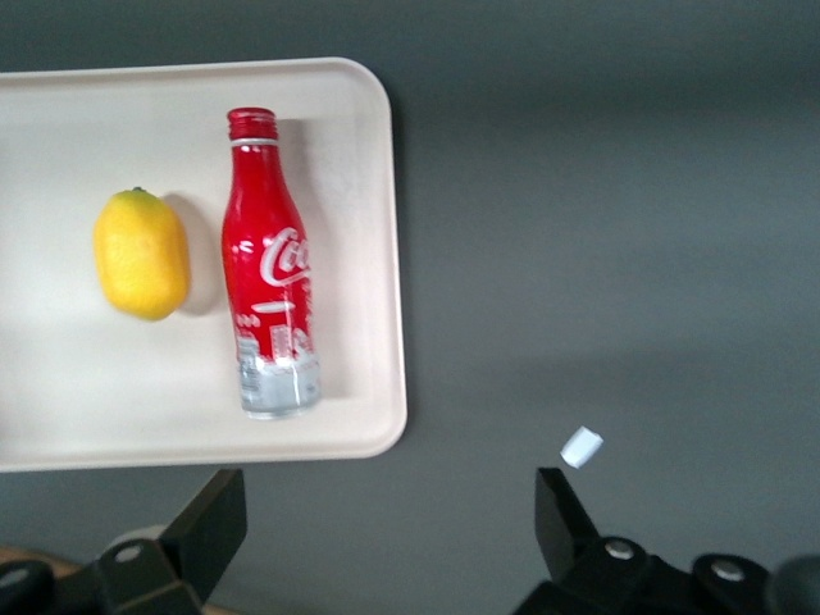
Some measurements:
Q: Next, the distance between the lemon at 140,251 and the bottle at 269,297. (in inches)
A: 3.3 in.
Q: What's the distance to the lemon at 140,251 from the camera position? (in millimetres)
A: 293 mm.
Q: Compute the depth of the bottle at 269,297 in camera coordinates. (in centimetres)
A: 28.8 cm.
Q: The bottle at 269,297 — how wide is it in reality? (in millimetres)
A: 49 mm.
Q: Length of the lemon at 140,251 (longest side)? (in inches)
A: 3.2 in.
